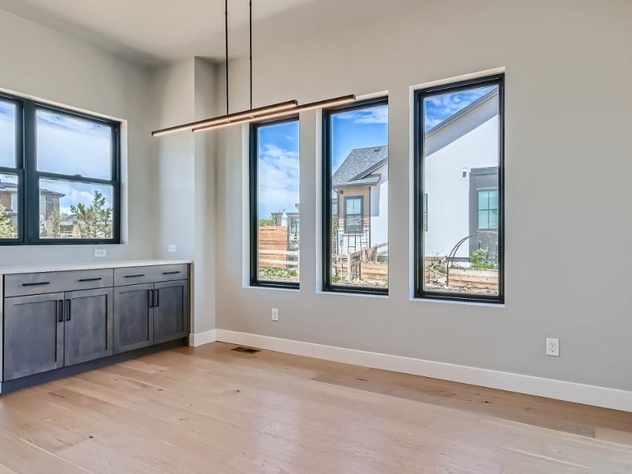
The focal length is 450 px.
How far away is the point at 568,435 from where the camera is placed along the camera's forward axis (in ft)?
8.70

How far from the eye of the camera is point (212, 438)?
2601mm

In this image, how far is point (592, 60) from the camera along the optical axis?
3156 mm

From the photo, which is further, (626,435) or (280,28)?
(280,28)

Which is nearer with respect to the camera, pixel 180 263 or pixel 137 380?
pixel 137 380

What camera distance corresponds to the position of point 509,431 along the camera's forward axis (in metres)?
2.70

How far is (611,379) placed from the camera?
10.1 feet

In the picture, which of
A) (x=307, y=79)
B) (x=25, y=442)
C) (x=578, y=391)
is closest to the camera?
(x=25, y=442)

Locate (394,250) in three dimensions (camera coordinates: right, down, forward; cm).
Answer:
(69, 12, 397)

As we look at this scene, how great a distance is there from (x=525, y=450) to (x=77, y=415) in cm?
276

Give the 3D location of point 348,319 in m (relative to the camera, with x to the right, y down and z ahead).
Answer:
(0.30, 0.78, 4.21)

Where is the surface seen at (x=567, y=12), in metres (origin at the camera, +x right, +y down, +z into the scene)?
(1.79, -1.60, 3.24)

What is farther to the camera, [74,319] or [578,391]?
[74,319]

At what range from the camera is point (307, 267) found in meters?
4.45

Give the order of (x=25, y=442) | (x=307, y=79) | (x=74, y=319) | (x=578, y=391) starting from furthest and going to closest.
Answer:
(x=307, y=79), (x=74, y=319), (x=578, y=391), (x=25, y=442)

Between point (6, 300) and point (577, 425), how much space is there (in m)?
4.03

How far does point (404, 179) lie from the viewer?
155 inches

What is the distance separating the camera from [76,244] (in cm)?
448

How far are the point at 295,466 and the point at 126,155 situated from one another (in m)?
3.91

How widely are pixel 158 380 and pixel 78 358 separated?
30.1 inches

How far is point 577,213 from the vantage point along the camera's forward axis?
320cm

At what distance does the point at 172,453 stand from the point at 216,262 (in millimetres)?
2796

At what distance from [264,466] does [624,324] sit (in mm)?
2526
